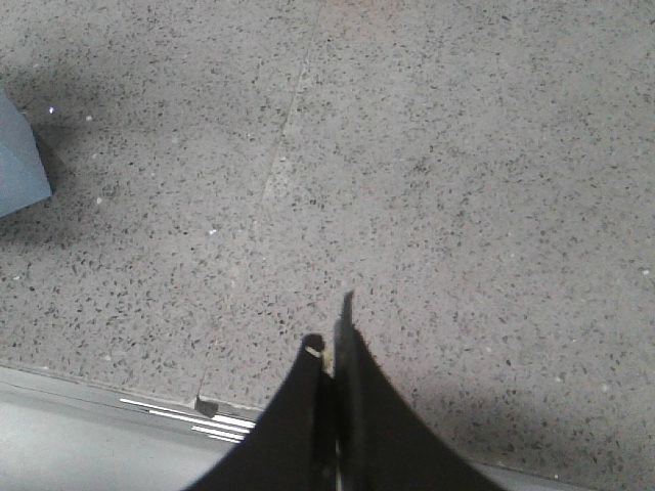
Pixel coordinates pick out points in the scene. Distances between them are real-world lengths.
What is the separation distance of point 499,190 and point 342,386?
21.2 centimetres

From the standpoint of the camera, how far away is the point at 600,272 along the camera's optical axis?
0.822ft

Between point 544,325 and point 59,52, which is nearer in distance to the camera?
point 544,325

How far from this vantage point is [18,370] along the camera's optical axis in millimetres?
244

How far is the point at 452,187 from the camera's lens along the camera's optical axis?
0.28m

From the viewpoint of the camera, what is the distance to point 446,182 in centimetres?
27.9

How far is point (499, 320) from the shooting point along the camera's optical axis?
242mm

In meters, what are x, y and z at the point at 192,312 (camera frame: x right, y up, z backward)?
(-0.065, -0.039, -0.251)

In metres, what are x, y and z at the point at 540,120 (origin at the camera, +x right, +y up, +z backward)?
(0.126, 0.066, -0.296)

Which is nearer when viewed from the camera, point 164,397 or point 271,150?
point 164,397

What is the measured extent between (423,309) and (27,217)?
22.0cm

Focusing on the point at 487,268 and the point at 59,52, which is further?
the point at 59,52

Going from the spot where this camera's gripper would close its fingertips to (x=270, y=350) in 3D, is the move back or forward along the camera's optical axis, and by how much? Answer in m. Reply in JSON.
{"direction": "forward", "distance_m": 0.124}

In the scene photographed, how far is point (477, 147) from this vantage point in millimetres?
289

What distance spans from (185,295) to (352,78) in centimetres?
16.8

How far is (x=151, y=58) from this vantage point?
1.094 feet

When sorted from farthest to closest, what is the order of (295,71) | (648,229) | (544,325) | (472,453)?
(295,71)
(648,229)
(544,325)
(472,453)

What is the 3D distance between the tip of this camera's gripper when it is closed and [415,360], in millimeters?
128

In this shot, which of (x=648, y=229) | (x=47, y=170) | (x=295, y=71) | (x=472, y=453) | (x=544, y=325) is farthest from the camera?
(x=295, y=71)

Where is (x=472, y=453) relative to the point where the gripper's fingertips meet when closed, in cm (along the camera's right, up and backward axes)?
(6.0, -6.2, -10.0)

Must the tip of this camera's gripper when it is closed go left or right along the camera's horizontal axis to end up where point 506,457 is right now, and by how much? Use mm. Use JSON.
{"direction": "right", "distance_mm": 74}

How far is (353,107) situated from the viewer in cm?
30.7

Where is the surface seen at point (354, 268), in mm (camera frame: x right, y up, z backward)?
(16, -18, -258)

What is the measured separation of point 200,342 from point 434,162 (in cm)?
15.9

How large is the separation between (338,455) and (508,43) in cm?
30.1

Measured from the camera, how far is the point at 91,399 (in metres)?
0.25

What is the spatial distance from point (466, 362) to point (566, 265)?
73 mm
